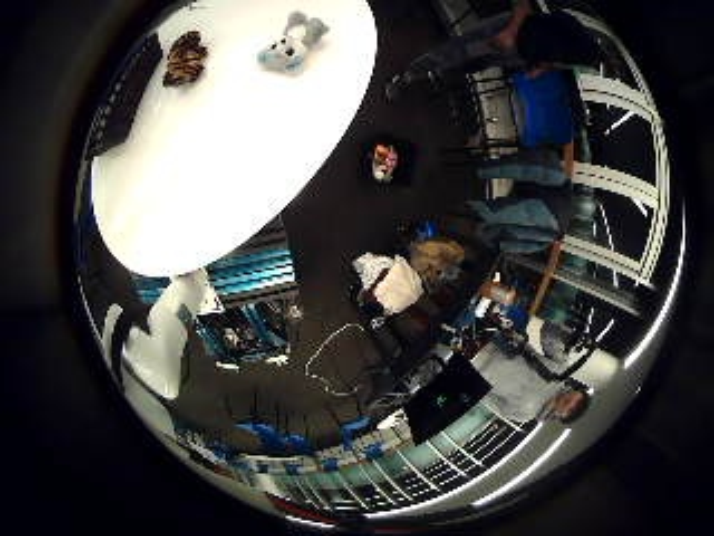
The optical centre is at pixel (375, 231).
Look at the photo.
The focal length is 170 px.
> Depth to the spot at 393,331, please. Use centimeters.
117 centimeters
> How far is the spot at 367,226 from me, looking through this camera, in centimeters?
125 centimeters
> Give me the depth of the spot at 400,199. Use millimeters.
1342 millimeters
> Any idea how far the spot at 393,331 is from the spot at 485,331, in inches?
27 inches
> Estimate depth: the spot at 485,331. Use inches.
31 inches
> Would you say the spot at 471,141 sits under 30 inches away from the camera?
Nope
